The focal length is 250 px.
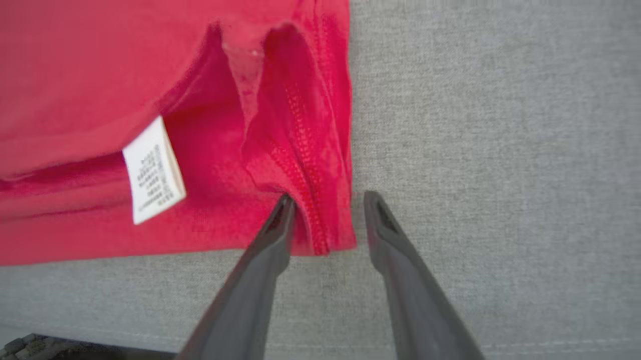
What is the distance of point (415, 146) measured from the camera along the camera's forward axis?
108mm

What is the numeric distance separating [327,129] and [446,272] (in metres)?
0.080

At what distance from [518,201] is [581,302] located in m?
0.050

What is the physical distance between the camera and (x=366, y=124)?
11.2 centimetres

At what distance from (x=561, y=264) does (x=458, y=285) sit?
4.3 cm

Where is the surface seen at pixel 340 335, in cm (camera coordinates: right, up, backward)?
(0.9, -7.1, -11.0)

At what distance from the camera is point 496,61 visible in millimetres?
108

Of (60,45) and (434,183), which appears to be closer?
(434,183)

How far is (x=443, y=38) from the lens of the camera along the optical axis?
0.365 ft

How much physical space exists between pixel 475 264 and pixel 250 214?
0.102m

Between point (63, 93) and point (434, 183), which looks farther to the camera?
point (63, 93)

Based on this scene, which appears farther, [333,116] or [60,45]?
[60,45]

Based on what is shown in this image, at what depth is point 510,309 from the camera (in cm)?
10.1

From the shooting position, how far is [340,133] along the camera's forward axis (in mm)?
111

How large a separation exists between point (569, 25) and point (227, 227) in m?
0.185

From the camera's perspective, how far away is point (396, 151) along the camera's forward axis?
0.109 m

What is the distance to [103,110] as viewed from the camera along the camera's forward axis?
0.427 feet

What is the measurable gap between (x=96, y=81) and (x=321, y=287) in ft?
0.542

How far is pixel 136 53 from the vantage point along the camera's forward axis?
0.133m

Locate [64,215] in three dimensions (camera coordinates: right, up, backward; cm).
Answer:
(-14.0, -2.0, -12.9)

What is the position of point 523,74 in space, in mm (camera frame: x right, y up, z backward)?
(90, 46, -106)
